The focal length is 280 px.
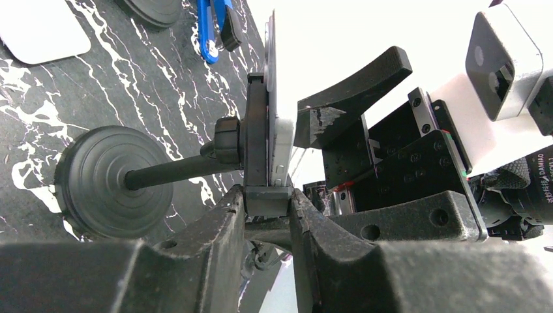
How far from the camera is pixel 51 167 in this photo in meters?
0.226

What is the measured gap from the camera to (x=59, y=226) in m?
0.223

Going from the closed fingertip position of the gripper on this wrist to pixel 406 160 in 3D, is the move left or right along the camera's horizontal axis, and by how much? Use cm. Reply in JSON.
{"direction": "right", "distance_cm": 8.2}

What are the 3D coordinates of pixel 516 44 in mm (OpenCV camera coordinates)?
(100, -47, 114)

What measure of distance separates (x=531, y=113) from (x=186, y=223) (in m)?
0.324

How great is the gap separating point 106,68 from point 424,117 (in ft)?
0.960

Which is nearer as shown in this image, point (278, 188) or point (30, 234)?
point (278, 188)

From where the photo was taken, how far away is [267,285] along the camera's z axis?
47.1cm

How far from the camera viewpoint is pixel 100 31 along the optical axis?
285 mm

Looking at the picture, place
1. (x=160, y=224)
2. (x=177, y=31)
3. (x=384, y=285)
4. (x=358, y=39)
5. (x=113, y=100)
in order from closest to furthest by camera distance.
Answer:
(x=384, y=285), (x=113, y=100), (x=160, y=224), (x=177, y=31), (x=358, y=39)

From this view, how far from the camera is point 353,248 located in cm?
7.1

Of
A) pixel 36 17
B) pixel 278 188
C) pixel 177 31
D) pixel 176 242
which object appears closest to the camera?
pixel 176 242

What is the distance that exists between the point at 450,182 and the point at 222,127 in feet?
0.396

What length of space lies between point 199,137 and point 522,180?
0.339 meters

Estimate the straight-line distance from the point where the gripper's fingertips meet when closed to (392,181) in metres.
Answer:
0.080

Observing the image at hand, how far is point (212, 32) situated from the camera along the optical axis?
0.441 meters

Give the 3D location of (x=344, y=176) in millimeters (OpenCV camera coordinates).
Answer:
(55, 13, 212)

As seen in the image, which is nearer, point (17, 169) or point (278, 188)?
point (278, 188)

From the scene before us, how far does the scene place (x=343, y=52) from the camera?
61.5 cm

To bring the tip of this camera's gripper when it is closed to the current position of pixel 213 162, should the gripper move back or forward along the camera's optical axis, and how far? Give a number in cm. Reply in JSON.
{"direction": "forward", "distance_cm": 4.7}

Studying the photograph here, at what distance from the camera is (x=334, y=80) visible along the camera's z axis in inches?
25.67

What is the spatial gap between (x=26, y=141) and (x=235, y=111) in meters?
0.307

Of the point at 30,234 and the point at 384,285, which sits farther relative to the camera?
the point at 30,234

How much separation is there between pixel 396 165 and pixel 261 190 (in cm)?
9.4

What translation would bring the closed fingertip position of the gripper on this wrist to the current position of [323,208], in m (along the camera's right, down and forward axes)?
(0.084, 0.061, 0.297)

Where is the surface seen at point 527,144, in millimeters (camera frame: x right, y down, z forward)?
(123, -7, 134)

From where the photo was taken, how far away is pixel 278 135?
103 millimetres
